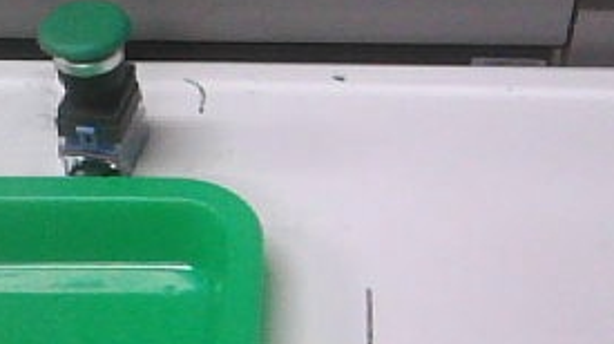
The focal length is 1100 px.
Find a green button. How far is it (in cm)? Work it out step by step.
Location: (83, 32)
Opposite edges: (39, 31), (130, 31)
Size in pixels = 130 − 39 = 91 px
True size ≈ 3.8 cm
Depth = focal length × true size / size in pixels = 1100 × 3.8 / 91 = 45.9 cm
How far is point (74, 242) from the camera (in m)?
0.45
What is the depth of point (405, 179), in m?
0.50
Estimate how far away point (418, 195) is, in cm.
49.6
